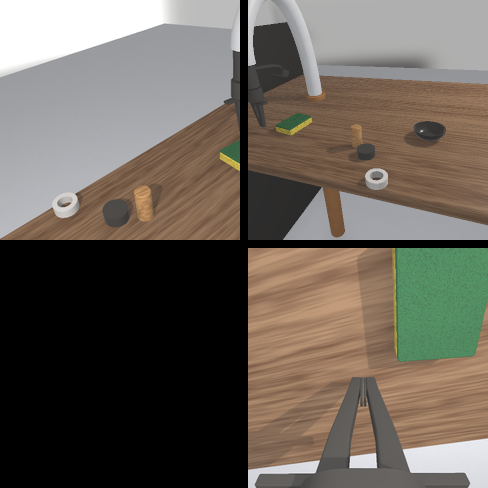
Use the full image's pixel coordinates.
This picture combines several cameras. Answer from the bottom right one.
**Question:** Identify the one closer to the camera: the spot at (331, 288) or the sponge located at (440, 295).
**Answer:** the sponge located at (440, 295)

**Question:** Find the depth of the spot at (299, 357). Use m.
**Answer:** about 0.194 metres

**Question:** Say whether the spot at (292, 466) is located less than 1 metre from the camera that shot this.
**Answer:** no

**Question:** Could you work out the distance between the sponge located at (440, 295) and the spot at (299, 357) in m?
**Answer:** about 0.151 metres

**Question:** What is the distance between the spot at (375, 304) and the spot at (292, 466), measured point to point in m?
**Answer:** about 2.203 metres

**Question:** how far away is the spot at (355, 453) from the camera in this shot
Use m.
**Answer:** about 0.275 metres

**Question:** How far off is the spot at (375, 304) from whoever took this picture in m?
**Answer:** about 0.164 metres

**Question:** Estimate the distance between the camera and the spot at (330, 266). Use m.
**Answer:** about 0.150 metres

